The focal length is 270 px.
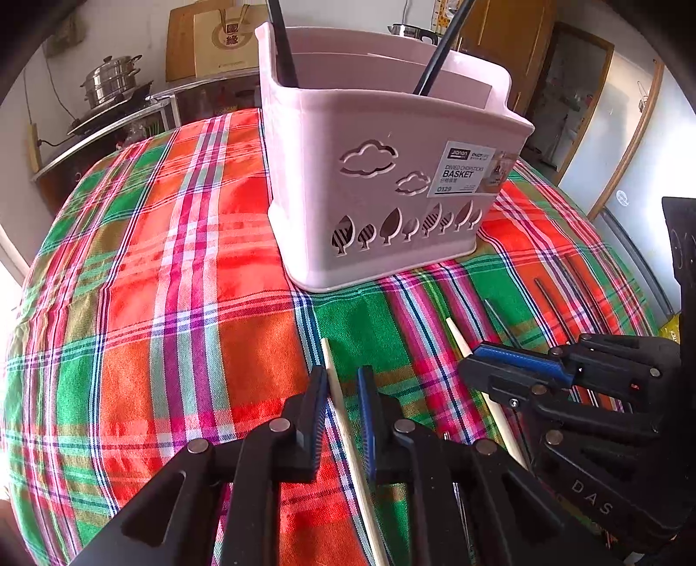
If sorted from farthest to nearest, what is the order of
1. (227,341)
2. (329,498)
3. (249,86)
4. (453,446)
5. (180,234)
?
(249,86) > (180,234) > (227,341) > (329,498) > (453,446)

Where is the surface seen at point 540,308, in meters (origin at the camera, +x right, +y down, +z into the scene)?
(0.149, 0.003, 0.165)

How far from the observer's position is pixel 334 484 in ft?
0.33

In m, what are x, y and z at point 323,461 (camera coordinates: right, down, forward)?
(-0.010, 0.070, 0.105)

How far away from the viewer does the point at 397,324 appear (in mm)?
147

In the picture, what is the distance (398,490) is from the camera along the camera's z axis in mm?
99

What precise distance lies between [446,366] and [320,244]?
92 mm

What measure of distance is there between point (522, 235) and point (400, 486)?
0.758ft

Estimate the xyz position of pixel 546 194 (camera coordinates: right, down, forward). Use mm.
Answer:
(294, -160, 283)

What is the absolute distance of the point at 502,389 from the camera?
0.339 ft

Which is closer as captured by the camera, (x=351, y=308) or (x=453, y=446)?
(x=453, y=446)

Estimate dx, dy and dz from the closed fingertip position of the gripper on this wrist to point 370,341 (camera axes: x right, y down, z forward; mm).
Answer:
(14, -16, 8)

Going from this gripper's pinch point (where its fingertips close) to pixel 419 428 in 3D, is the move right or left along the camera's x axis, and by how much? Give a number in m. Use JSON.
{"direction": "right", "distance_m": 0.024}

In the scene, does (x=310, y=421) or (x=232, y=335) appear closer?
(x=310, y=421)

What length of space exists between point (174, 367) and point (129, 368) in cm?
3.2

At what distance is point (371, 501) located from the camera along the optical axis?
0.314 ft

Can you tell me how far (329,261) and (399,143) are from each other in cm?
7.3

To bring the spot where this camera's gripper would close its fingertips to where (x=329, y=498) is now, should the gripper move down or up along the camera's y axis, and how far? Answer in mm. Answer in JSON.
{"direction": "down", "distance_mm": 51}

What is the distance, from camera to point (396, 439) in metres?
0.07

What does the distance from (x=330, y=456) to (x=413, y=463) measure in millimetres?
56

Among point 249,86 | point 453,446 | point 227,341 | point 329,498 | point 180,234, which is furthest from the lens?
point 249,86

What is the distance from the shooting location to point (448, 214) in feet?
0.50

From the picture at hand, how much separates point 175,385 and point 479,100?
0.816 ft

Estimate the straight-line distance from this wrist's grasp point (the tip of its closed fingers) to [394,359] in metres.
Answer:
0.03

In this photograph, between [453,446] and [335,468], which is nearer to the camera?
[453,446]

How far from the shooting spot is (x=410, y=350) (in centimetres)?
13.9

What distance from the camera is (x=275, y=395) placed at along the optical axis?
0.12m
